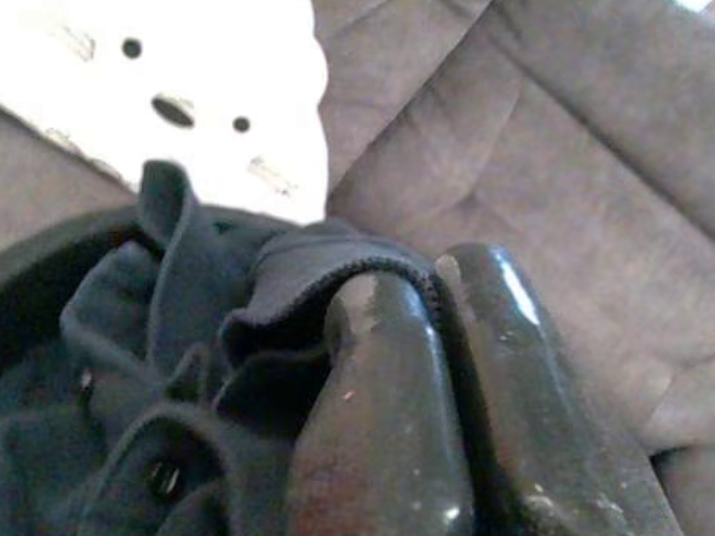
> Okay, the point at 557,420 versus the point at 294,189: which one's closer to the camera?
the point at 557,420
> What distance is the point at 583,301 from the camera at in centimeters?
93.1 centimeters
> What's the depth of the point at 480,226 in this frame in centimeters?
91.4 centimeters
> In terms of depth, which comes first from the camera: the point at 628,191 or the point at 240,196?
the point at 240,196
